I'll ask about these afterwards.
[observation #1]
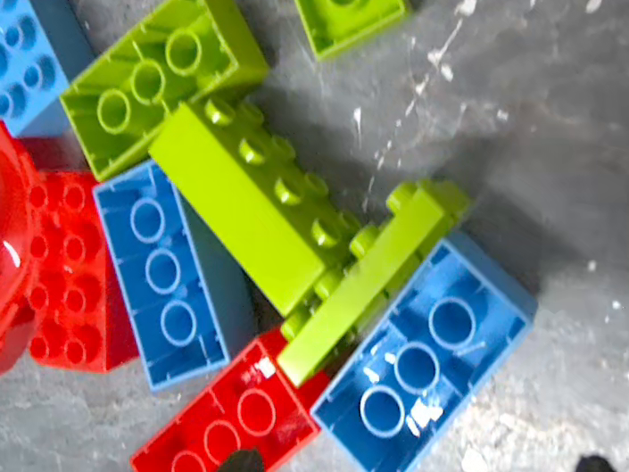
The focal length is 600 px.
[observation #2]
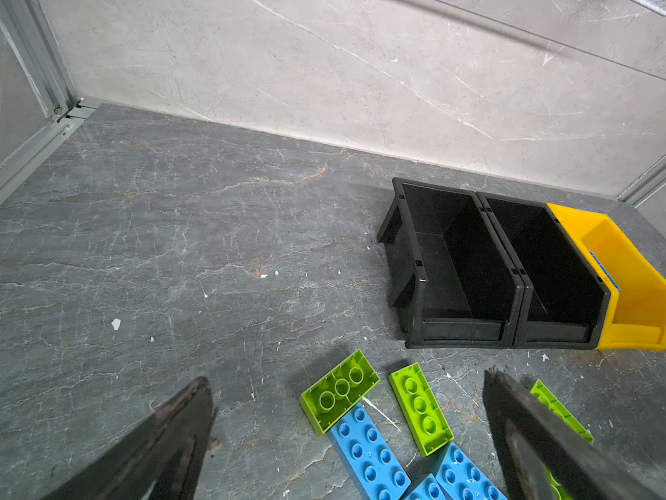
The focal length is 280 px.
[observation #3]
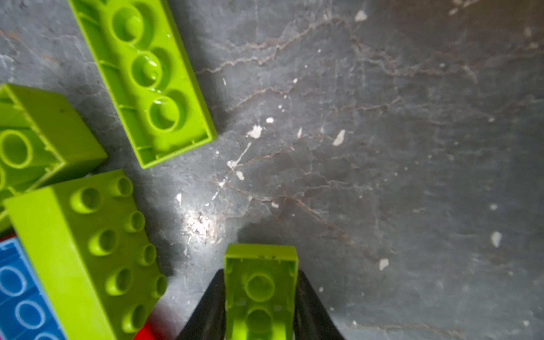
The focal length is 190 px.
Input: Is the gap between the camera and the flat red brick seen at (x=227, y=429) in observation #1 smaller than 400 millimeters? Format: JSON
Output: {"value": true}
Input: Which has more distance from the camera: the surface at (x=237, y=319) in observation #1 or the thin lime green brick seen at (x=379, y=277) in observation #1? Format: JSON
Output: {"value": "surface at (x=237, y=319) in observation #1"}
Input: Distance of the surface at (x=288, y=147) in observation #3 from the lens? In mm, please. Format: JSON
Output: {"value_mm": 86}
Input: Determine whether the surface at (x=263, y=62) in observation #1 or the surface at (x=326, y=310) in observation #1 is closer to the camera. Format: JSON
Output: {"value": "surface at (x=326, y=310) in observation #1"}
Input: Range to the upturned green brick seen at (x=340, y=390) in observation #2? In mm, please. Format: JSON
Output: {"value_mm": 251}
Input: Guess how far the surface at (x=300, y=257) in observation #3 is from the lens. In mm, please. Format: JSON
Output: {"value_mm": 95}
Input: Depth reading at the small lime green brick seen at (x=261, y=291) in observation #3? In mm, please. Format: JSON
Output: {"value_mm": 78}
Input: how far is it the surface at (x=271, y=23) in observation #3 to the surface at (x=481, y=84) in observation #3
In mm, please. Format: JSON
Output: {"value_mm": 89}
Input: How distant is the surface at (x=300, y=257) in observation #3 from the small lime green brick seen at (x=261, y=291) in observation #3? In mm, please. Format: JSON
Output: {"value_mm": 27}
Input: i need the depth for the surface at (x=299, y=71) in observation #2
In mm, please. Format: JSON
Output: {"value_mm": 442}
